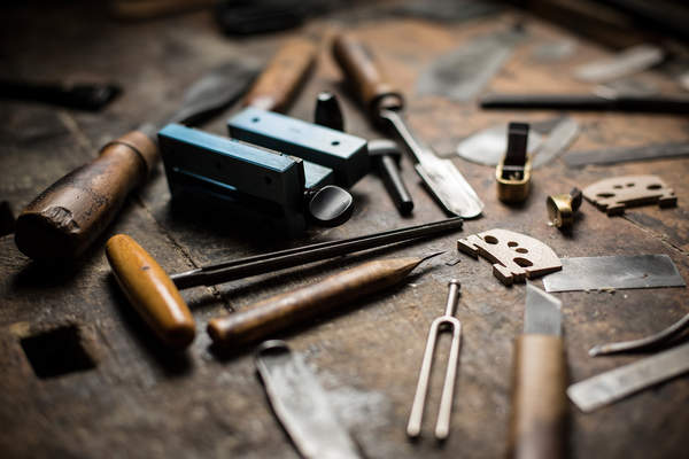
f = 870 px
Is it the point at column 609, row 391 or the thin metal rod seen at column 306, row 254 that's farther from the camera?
The thin metal rod seen at column 306, row 254 is the more distant one.
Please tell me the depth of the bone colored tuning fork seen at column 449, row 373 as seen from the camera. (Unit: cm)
Around 34.6 centimeters.
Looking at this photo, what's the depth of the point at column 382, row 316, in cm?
Approximately 37.4 centimeters.
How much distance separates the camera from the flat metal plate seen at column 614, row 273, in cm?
Somewhere near 38.9 centimeters.
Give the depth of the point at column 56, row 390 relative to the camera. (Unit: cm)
Depth: 34.5 centimeters.
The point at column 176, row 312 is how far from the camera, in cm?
Estimated at 34.8 centimeters.
